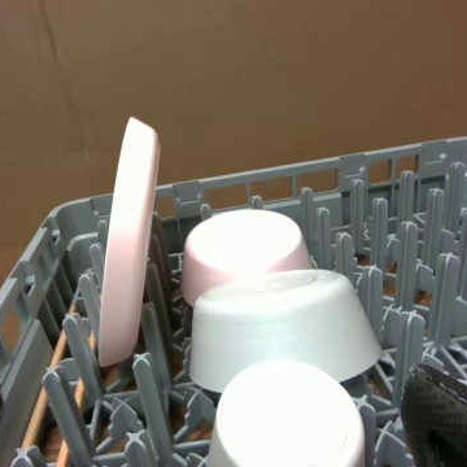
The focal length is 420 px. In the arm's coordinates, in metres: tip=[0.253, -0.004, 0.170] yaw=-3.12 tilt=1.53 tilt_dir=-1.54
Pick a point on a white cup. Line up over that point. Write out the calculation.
White cup: pixel (288, 422)
Where the gripper would land: below the picture
Gap right in the picture ≈ 0.024 m
Gap up in the picture ≈ 0.040 m
Picture right, in the arm's axes = (cos(yaw), sin(yaw)) = (cos(-3.12), sin(-3.12)) = (-1.000, -0.022)
Picture up, in the arm's axes = (-sin(yaw), cos(yaw)) = (0.022, -1.000)
Move = gap right * picture right + gap up * picture up = 0.024 * (-1.000, -0.022) + 0.040 * (0.022, -1.000) = (-0.023, -0.041) m
Target = tip + move = (0.253, -0.004) + (-0.023, -0.041) = (0.230, -0.045) m
Distance to move = sqrt((-0.023)^2 + (-0.041)^2) = 0.047 m
Already lined up (within 0.02 m)? 0.047 >= 0.02, so no
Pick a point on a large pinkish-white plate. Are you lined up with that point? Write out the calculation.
Large pinkish-white plate: pixel (132, 205)
Where the gripper would land: below the picture
Gap right in the picture ≈ -0.044 m
Gap up in the picture ≈ 0.159 m
Picture right, in the arm's axes = (cos(yaw), sin(yaw)) = (cos(-3.12), sin(-3.12)) = (-1.000, -0.022)
Picture up, in the arm's axes = (-sin(yaw), cos(yaw)) = (0.022, -1.000)
Move = gap right * picture right + gap up * picture up = -0.044 * (-1.000, -0.022) + 0.159 * (0.022, -1.000) = (0.047, -0.158) m
Target = tip + move = (0.253, -0.004) + (0.047, -0.158) = (0.300, -0.162) m
Distance to move = sqrt(0.047^2 + (-0.158)^2) = 0.165 m
Lined up (within 0.02 m)? 0.165 >= 0.02, so no
